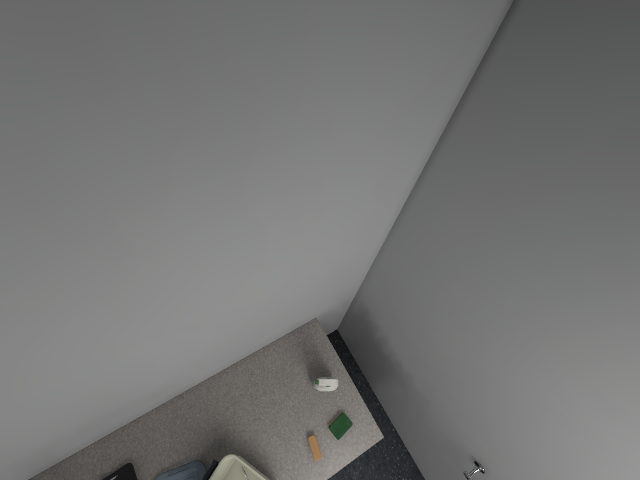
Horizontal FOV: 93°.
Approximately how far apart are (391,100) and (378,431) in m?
1.424

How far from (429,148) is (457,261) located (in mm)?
309

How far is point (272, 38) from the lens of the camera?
0.311m

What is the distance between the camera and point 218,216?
50.0 centimetres

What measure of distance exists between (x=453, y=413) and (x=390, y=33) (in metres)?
1.352

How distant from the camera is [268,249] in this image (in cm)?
69.0

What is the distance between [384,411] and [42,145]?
2475 millimetres

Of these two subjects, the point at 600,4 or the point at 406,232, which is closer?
the point at 600,4

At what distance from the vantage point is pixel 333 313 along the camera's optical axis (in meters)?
1.804

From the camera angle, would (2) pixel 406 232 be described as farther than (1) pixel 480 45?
Yes

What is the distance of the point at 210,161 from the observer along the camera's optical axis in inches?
15.68

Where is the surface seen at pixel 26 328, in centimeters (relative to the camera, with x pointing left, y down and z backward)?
(45.9, 13.8, -47.7)

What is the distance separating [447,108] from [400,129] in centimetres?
11.4

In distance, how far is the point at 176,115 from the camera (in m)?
0.324

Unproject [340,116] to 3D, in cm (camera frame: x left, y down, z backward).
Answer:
(-3.1, -18.5, -45.7)

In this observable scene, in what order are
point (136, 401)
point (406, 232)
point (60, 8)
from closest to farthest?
point (60, 8) → point (406, 232) → point (136, 401)

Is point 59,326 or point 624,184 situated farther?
point 59,326

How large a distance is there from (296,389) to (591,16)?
4.990ft

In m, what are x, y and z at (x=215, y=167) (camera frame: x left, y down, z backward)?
(0.141, -0.098, -0.411)

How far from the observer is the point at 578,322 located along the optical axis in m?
0.576

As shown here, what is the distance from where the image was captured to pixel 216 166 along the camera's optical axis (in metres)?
0.411

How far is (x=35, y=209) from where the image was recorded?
327mm

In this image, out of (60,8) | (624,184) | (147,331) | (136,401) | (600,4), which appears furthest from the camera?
(136,401)
